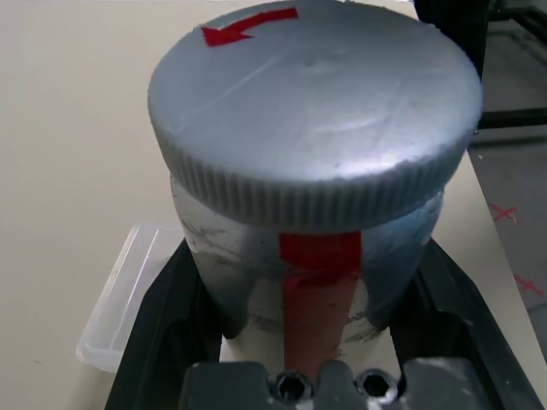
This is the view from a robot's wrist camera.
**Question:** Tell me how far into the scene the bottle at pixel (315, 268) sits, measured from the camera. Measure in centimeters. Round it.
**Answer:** 6 centimeters.

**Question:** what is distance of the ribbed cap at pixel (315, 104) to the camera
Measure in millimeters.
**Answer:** I'd say 59 millimeters.

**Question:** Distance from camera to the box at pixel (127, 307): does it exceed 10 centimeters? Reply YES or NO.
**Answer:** YES

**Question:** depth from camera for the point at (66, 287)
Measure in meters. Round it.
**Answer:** I'd estimate 0.26 meters.

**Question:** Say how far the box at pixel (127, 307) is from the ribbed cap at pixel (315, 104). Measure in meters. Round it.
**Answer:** The distance is about 0.21 meters.

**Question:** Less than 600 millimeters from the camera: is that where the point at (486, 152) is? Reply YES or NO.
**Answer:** NO

